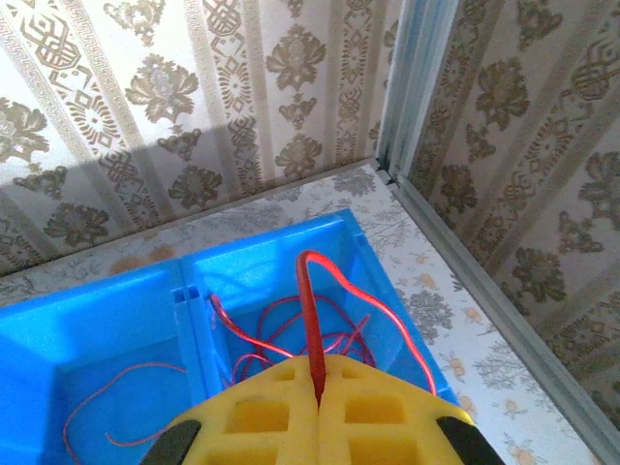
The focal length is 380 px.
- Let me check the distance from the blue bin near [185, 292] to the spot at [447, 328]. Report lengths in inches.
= 10.4
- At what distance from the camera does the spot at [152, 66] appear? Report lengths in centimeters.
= 34.7
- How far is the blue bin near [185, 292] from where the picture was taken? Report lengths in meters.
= 0.287
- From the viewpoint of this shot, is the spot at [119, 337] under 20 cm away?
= No
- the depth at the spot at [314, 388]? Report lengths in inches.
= 2.9
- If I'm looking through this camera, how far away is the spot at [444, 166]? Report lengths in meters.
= 0.495
